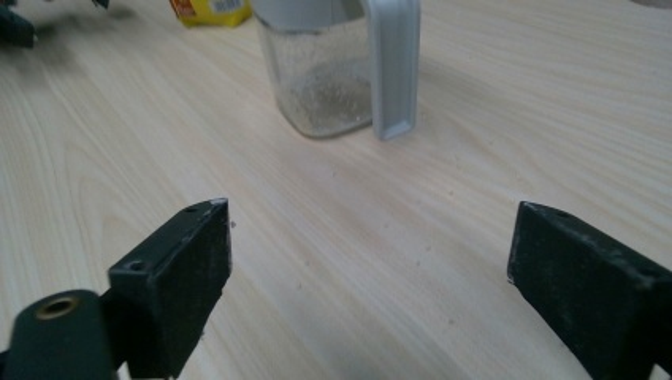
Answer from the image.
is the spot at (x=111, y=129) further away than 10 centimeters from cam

yep

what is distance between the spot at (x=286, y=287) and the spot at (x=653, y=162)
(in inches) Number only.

7.9

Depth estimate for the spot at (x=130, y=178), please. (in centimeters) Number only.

20.1

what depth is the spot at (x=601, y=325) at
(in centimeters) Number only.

6.6

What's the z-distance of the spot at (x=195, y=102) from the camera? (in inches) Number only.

9.7

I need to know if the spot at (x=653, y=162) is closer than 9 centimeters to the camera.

nope

